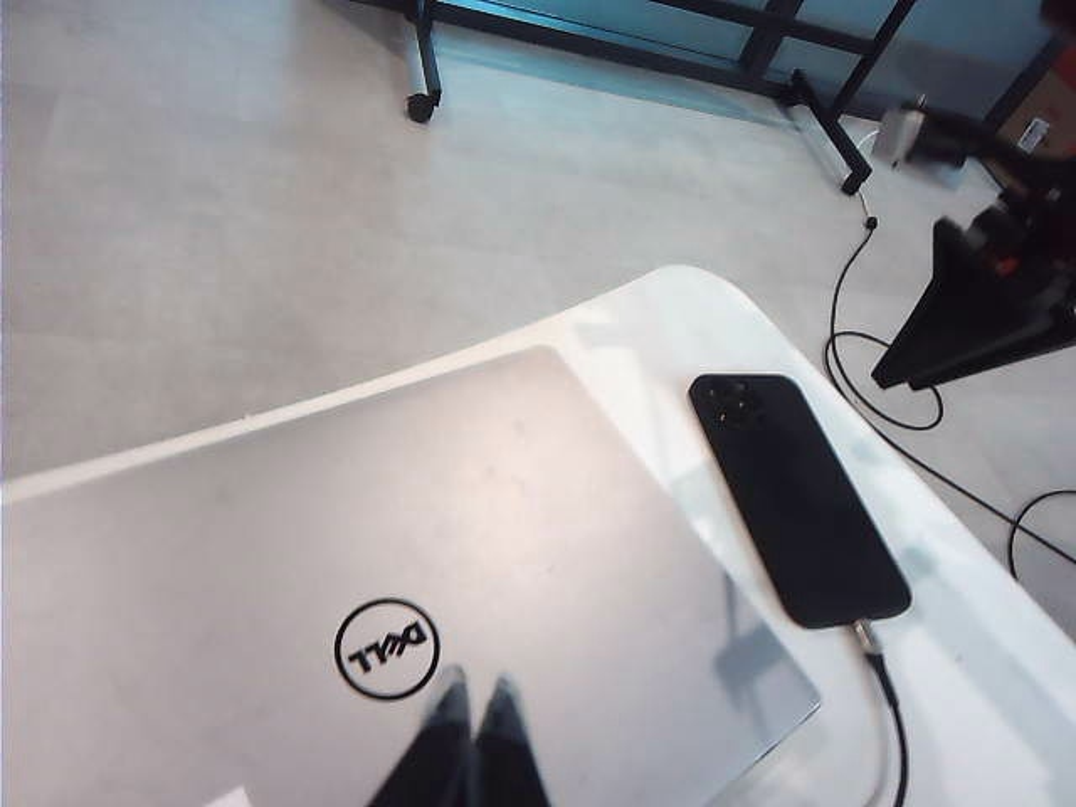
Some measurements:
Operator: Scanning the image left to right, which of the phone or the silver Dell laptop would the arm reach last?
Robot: The phone
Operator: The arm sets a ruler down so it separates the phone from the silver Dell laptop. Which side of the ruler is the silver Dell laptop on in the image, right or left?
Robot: Left
